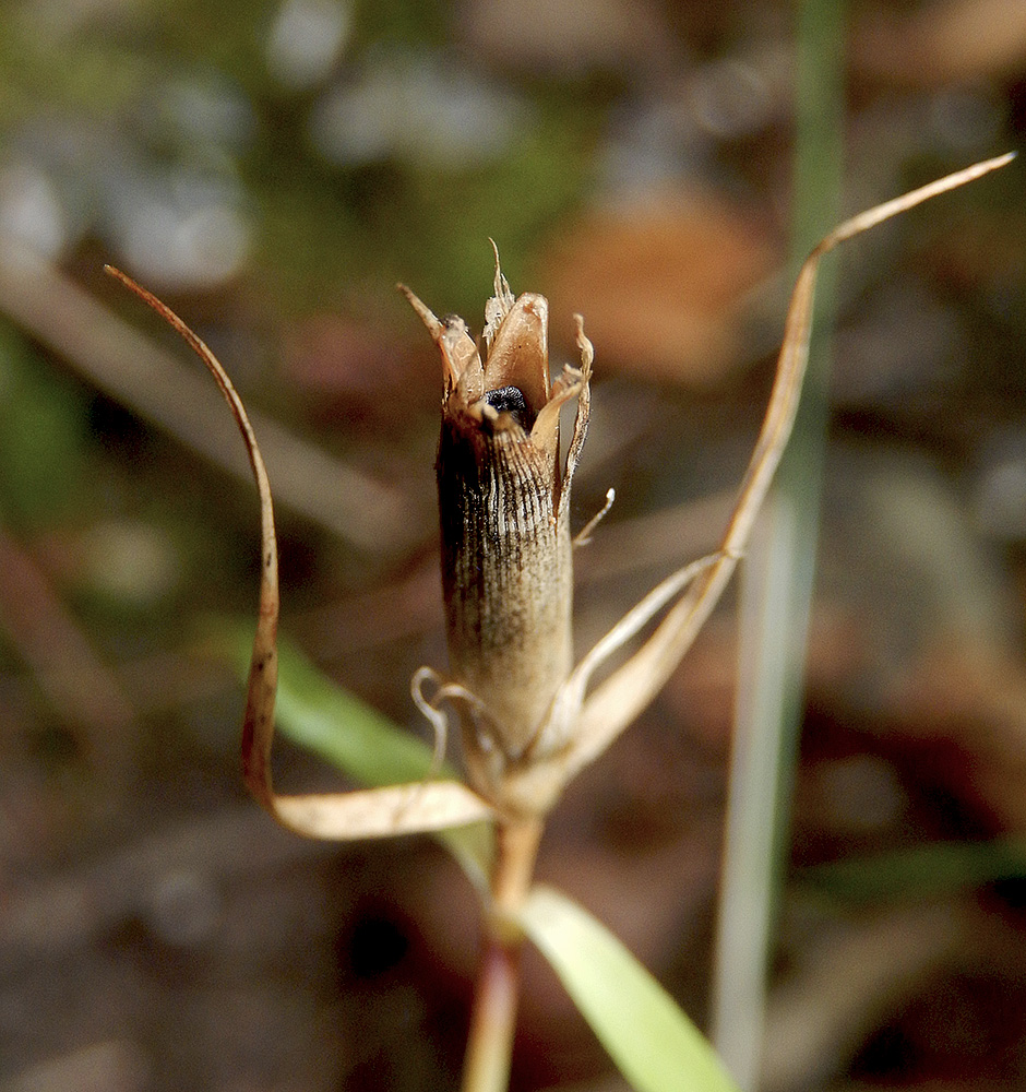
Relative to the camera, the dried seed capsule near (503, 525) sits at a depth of 4.8 cm.
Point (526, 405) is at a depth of 4.8 cm.
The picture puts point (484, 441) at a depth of 4.6 cm.
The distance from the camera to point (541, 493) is 4.7 cm.
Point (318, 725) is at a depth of 6.5 cm.
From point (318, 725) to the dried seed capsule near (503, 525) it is 2.1 cm.
